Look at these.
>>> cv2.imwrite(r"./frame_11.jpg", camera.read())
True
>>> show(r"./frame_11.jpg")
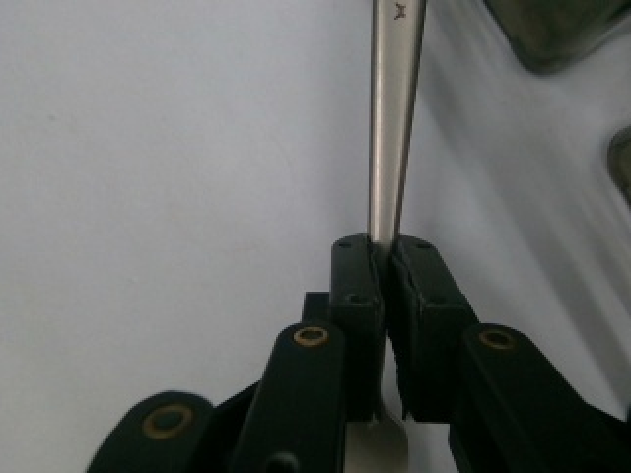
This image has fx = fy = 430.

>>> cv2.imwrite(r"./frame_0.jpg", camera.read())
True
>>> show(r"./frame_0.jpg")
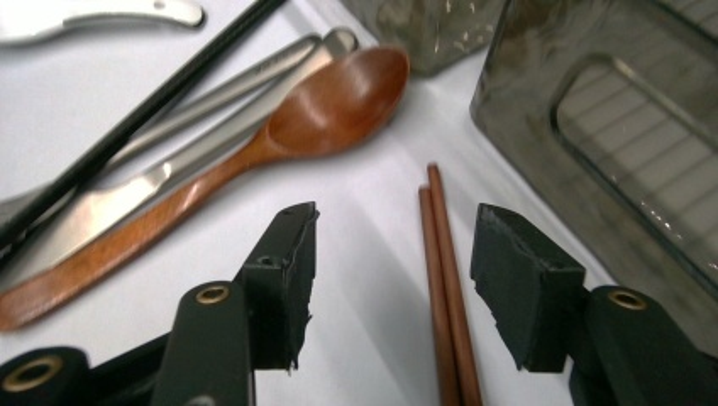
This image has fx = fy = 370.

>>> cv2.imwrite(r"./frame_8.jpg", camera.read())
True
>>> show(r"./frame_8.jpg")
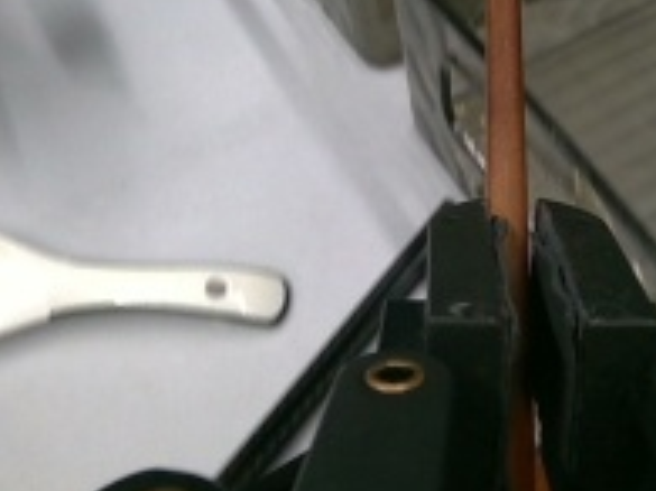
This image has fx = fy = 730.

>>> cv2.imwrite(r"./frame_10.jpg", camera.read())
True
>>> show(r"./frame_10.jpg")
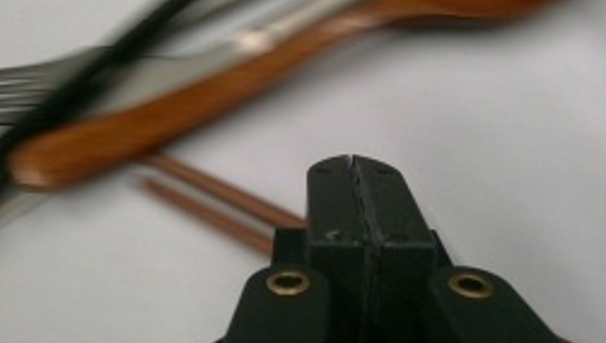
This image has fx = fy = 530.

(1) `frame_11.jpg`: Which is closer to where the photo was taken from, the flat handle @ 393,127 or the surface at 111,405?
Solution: The flat handle @ 393,127.
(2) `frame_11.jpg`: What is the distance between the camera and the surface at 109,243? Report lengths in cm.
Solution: Approximately 13.0cm.
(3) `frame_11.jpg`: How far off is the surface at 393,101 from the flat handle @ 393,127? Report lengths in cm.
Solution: Approximately 0.5cm.
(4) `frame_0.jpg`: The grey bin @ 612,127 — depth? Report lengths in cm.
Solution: Approximately 10.8cm.
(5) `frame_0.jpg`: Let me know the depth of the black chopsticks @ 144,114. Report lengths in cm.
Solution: Approximately 16.3cm.
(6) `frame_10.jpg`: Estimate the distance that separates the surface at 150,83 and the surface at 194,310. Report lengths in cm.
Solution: Approximately 6.7cm.
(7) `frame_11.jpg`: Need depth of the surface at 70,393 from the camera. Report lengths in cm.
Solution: Approximately 12.9cm.
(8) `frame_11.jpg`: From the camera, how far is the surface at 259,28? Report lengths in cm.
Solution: Approximately 12.9cm.
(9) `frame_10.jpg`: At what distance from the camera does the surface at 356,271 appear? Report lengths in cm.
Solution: Approximately 7.3cm.
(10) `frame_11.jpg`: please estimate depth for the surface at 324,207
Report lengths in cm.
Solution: Approximately 12.5cm.
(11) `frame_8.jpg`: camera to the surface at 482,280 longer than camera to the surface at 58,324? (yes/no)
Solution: No.
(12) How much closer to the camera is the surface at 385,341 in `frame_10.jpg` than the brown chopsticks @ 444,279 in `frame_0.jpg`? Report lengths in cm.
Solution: 5.5cm.
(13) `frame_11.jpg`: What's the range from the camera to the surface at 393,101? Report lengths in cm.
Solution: Approximately 8.4cm.
